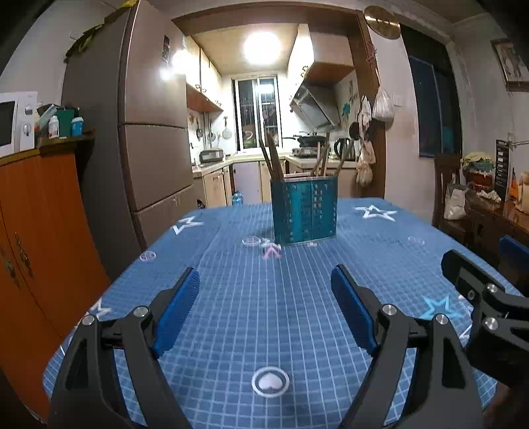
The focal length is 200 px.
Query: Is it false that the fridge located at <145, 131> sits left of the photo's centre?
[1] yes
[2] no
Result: 2
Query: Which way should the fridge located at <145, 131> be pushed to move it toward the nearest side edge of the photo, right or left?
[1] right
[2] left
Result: 2
